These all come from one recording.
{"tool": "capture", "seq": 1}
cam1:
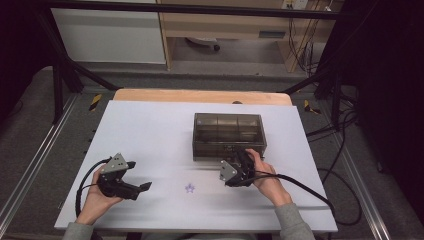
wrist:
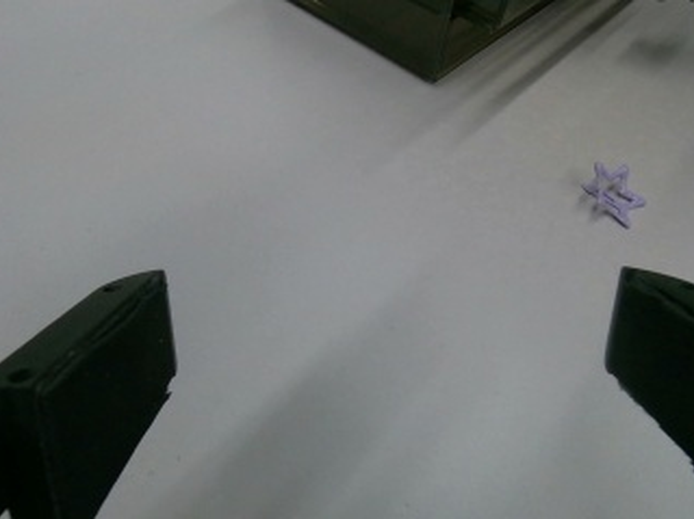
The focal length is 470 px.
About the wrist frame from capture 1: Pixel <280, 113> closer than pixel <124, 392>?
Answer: no
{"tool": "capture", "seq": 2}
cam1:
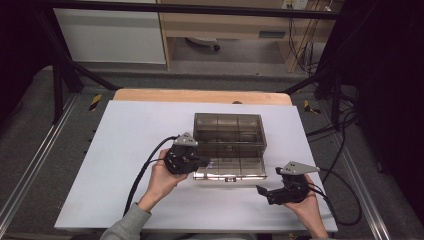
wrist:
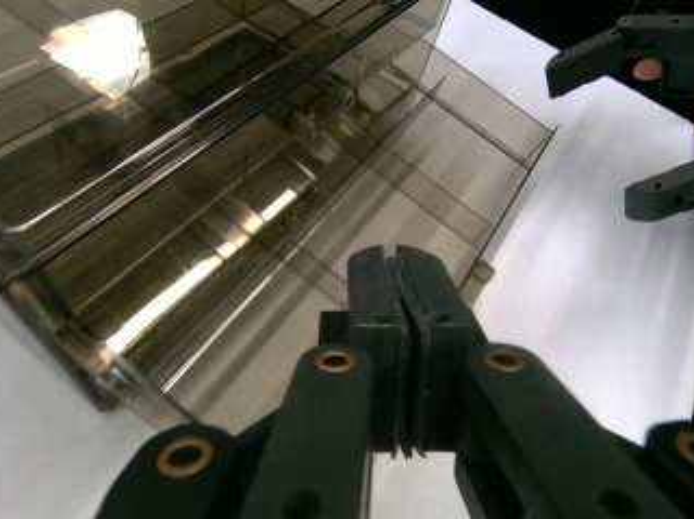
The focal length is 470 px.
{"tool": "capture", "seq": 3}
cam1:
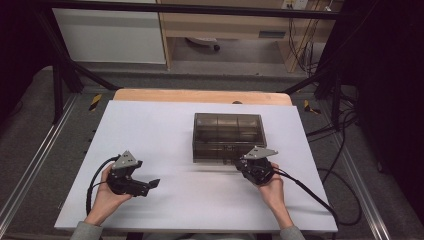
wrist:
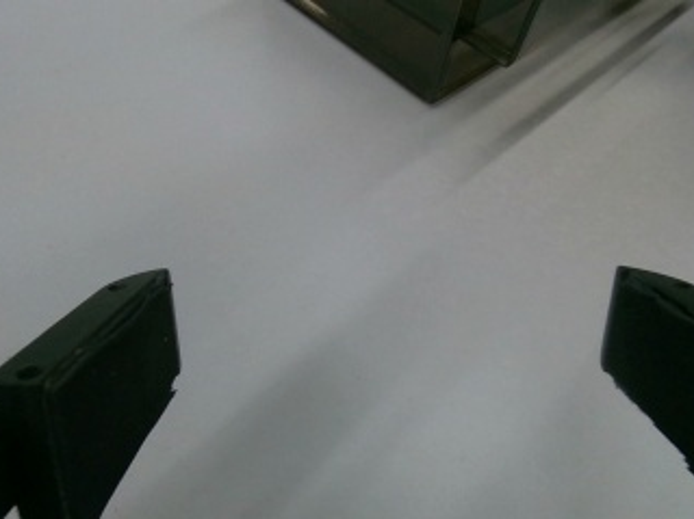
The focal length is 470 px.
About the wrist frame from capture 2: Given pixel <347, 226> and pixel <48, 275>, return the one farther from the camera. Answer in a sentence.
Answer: Pixel <347, 226> sits farther back.
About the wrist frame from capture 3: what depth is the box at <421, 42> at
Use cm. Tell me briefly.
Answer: Close to 20.8 cm.
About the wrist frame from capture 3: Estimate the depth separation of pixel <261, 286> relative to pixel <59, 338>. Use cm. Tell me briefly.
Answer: Estimated 10.4 cm.
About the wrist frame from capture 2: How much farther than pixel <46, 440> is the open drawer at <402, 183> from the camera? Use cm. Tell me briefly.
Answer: Estimated 11.0 cm.
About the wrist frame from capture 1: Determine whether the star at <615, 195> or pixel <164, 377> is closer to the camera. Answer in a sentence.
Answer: The closer one is pixel <164, 377>.
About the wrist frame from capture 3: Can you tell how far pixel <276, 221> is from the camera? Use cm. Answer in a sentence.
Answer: I'd estimate 18.3 cm.
